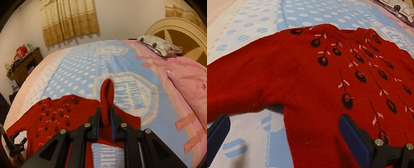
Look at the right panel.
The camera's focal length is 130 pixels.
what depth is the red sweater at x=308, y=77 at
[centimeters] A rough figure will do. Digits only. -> 20
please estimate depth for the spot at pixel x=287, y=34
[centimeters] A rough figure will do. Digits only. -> 28
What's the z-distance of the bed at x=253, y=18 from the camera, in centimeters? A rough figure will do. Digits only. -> 35
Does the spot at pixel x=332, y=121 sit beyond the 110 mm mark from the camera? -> yep
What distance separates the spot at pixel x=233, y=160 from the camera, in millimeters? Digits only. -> 109
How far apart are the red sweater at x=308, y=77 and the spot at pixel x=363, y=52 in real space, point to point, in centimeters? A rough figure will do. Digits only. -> 18
